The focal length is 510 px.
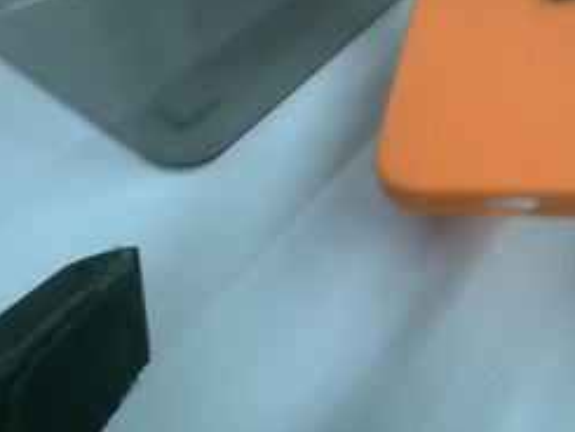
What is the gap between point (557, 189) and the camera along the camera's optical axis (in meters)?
0.12

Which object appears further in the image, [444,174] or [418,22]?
[418,22]

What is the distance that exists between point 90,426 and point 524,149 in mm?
111

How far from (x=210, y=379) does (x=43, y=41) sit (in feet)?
0.55

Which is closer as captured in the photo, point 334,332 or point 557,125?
point 557,125

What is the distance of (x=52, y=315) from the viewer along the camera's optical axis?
0.07m

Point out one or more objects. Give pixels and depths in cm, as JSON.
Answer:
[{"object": "case", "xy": [531, 95], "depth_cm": 13.2}, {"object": "box", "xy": [163, 34], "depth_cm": 23.9}]

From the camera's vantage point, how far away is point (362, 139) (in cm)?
20.9

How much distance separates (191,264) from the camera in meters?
0.18

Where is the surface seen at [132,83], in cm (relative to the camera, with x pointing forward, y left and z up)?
(22.2, 6.3, 5.5)

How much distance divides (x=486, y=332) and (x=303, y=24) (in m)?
0.16

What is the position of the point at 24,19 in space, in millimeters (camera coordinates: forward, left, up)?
(242, 115, 87)

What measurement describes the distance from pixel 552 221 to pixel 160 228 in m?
0.15

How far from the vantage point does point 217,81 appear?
223 millimetres

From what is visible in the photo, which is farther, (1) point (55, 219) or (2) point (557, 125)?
(1) point (55, 219)

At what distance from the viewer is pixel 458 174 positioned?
0.12 m

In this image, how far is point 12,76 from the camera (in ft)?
0.73

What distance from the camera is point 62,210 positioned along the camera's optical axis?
0.19m
